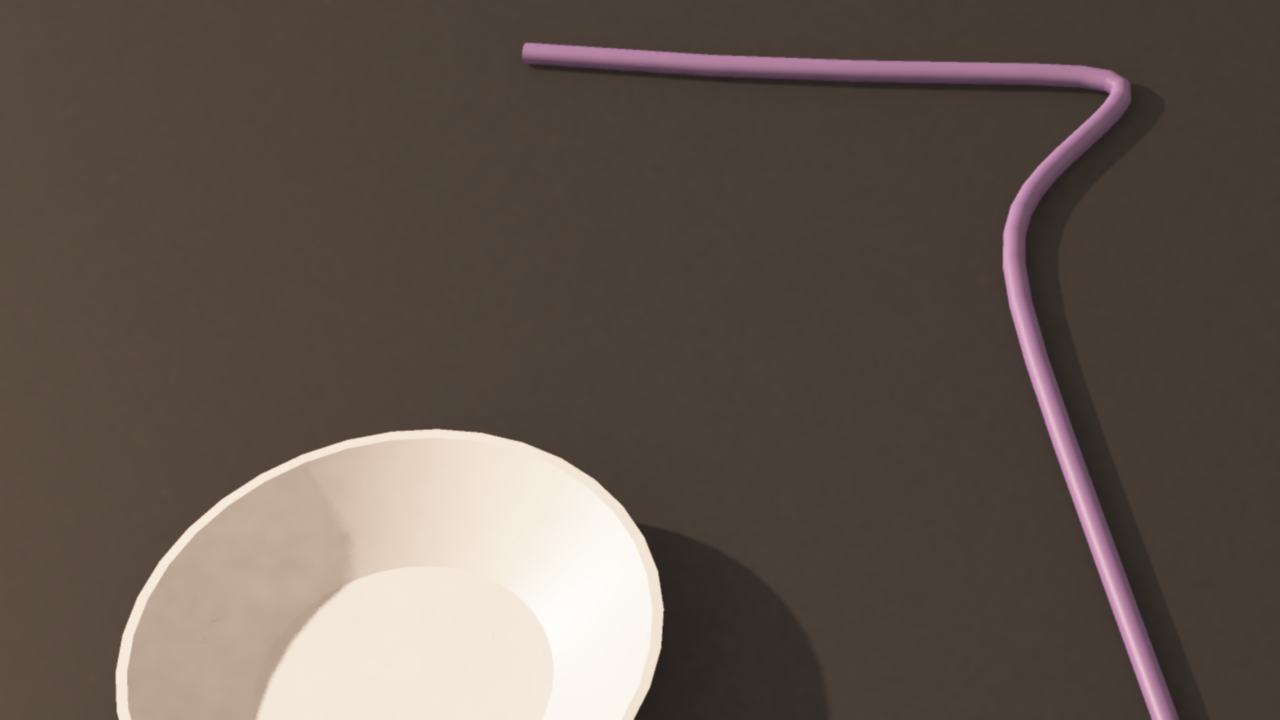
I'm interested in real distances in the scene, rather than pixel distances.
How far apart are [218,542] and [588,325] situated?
0.134m

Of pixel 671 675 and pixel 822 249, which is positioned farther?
pixel 822 249

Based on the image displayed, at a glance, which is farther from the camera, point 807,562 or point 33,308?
point 33,308

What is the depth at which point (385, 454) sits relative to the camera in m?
1.071

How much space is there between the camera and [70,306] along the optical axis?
116.0 centimetres

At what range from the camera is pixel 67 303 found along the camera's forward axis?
1161 millimetres

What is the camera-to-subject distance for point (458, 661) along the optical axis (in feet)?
3.414

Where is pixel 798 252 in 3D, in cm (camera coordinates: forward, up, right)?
(113.0, 3.2, 4.7)

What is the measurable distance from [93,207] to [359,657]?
0.212 meters

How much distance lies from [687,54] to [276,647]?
246 mm

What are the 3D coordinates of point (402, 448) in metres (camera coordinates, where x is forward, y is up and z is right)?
(1.070, -0.025, -0.066)

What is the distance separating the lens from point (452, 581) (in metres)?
1.060

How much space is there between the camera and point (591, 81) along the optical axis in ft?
3.911

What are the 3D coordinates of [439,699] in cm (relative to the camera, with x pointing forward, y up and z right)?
(103.3, -9.2, -5.4)

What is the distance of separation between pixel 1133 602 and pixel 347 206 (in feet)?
0.955

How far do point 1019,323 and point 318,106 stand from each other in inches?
9.76

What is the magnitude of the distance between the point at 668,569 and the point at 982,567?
87mm

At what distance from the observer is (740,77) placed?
1.181m

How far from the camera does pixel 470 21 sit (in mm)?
1219

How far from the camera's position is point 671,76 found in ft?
3.898

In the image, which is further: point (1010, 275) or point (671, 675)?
point (1010, 275)
